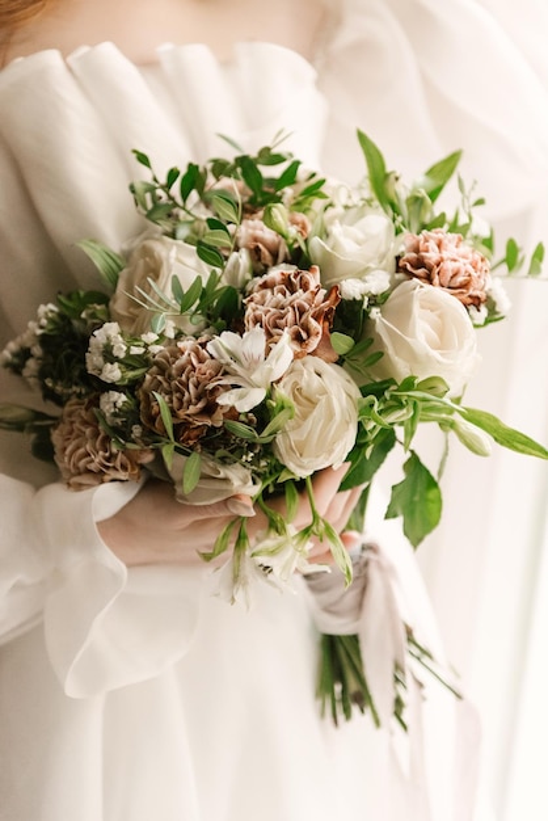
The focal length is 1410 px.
<question>Let me know whether the green leaf at column 416, row 501 exceeds 2.2 centimetres in width.
[A] No [B] Yes</question>
<answer>B</answer>
<question>Let me know whether the white rose at column 317, row 416 exceeds 3 centimetres in width.
[A] Yes [B] No</question>
<answer>A</answer>
<question>Let me know whether the white alstroemeria flower at column 249, row 365 exceeds 3 centimetres in width.
[A] No [B] Yes</question>
<answer>B</answer>
<question>Let me know whether the brown carnation at column 184, row 391 exceeds 10 centimetres in width.
[A] No [B] Yes</question>
<answer>A</answer>
